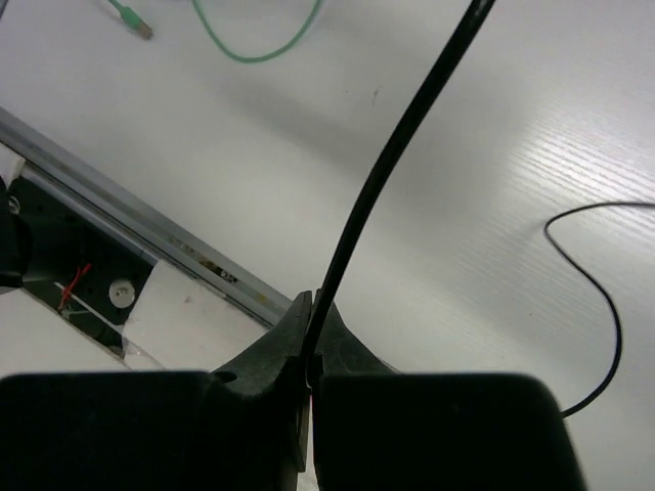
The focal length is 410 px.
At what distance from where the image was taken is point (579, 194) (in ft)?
0.96

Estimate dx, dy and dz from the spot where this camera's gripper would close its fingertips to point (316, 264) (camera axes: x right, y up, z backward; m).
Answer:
(-0.006, 0.006, -0.199)

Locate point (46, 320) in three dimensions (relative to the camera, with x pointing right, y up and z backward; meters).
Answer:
(-0.307, -0.078, -0.434)

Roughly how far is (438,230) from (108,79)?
0.36 metres

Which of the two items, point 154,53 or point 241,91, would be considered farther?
point 154,53

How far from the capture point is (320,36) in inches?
13.70

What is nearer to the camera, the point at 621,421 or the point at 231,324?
the point at 621,421

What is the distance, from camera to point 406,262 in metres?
0.33

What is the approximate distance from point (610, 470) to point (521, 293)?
13.8 cm

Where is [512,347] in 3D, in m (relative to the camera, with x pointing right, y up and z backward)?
(0.139, -0.075, -0.305)

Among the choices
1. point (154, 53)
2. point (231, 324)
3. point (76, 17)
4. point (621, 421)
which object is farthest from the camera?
point (76, 17)

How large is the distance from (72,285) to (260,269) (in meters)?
0.20

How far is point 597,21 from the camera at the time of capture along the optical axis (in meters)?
0.29

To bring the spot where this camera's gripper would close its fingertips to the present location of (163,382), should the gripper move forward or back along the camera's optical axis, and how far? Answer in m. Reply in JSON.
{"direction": "back", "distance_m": 0.116}

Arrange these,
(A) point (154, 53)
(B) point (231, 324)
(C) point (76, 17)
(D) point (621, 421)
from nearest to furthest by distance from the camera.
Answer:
1. (D) point (621, 421)
2. (B) point (231, 324)
3. (A) point (154, 53)
4. (C) point (76, 17)

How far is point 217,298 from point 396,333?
165 mm

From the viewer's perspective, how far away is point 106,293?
0.40 meters

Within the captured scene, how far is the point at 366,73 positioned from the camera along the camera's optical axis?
0.34 meters

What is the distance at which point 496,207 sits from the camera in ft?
1.01

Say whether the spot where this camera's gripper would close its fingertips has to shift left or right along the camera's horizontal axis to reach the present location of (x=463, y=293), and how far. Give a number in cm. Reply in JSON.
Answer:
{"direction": "right", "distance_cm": 10.9}

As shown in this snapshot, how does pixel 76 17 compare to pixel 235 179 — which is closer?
pixel 235 179

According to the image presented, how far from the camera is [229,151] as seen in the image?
0.37 meters

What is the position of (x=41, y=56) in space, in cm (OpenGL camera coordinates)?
(-31.1, 20.7, -43.2)

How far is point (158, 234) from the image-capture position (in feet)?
1.29

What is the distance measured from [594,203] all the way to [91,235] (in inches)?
17.57

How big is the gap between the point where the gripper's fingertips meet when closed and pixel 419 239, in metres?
0.19

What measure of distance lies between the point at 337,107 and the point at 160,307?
248mm
